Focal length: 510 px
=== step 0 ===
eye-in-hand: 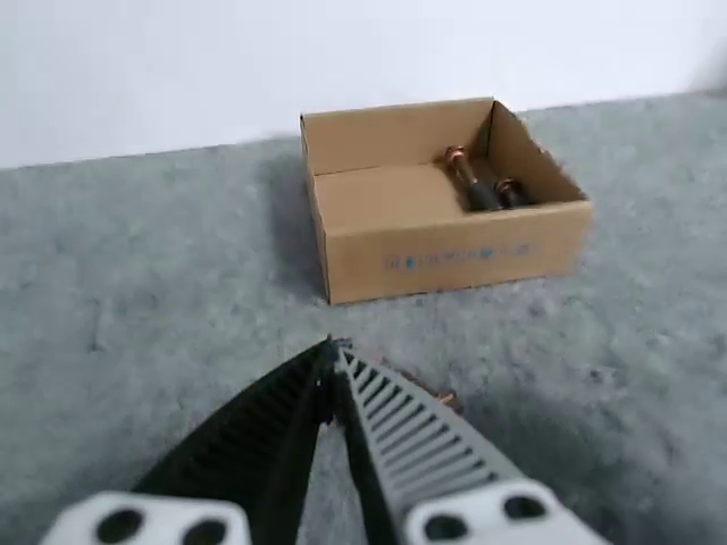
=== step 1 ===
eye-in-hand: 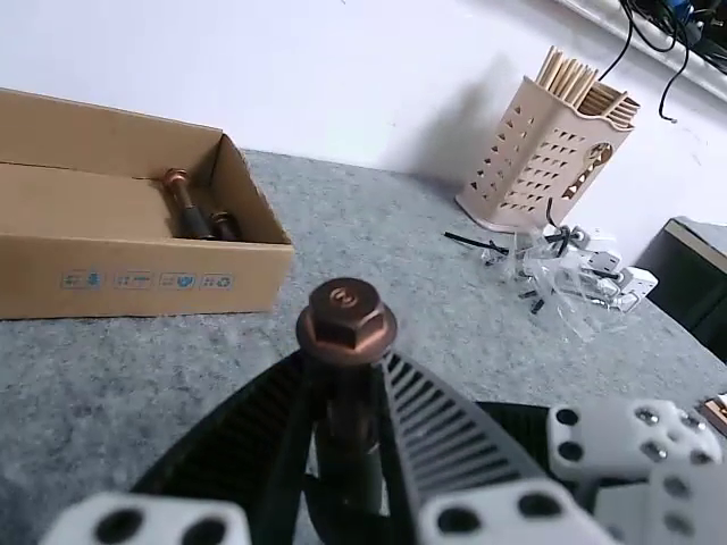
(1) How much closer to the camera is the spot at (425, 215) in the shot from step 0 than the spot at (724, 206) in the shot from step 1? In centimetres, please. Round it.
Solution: 84 cm
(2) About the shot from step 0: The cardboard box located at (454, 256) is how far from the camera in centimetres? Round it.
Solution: 28 cm
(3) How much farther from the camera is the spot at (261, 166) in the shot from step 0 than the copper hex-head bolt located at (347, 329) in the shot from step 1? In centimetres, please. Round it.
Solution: 32 cm
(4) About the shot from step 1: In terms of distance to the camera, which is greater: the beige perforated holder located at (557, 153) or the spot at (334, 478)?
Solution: the beige perforated holder located at (557, 153)
